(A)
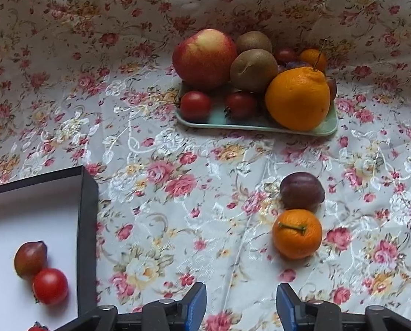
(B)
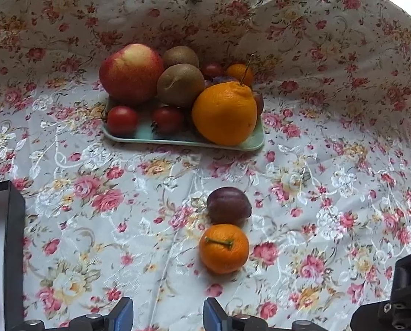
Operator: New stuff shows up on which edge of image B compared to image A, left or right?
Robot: right
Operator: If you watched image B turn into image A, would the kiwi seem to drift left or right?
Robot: right
